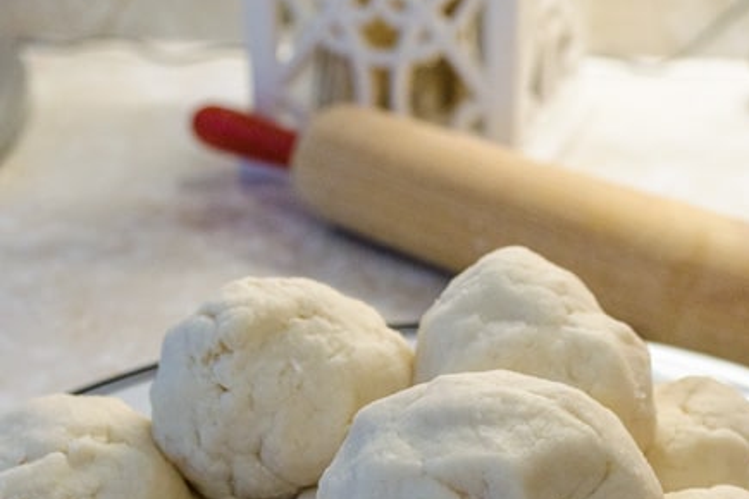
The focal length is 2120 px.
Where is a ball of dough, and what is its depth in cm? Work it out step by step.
Location: (489, 491)
Endpoints: (321, 484), (662, 498)
Size in the image = sqrt((662 - 321)**2 + (498 - 484)**2) = 341 px
Actual size ~ 6.5 cm
Depth = focal length * actual size / size in the image = 2120 * 6.5 / 341 = 40.4 cm
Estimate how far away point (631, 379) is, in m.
0.448
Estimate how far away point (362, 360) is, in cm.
46.0
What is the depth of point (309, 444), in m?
0.450
